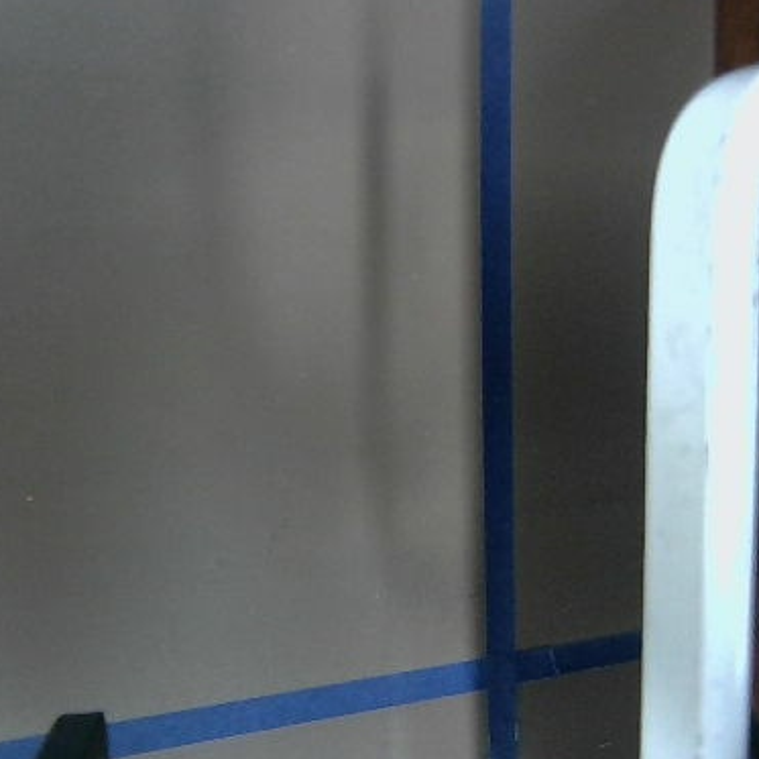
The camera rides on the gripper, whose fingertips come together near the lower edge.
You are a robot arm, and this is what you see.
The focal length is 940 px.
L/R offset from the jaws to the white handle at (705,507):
1.5 inches to the right.
